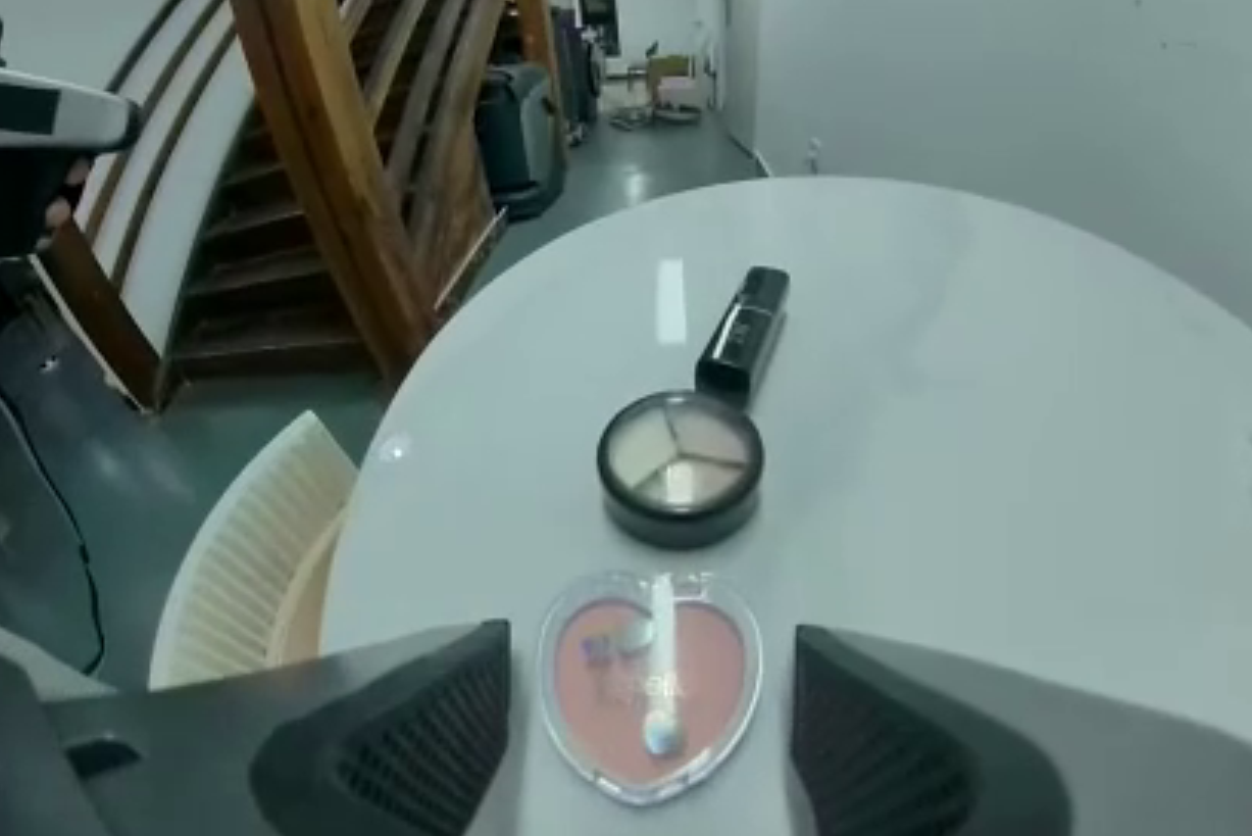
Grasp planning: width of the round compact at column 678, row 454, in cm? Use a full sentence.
For the round compact at column 678, row 454, the width is 4.6 centimeters.
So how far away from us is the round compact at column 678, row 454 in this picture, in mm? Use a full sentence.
The camera sees the round compact at column 678, row 454 at a depth of 135 millimeters.
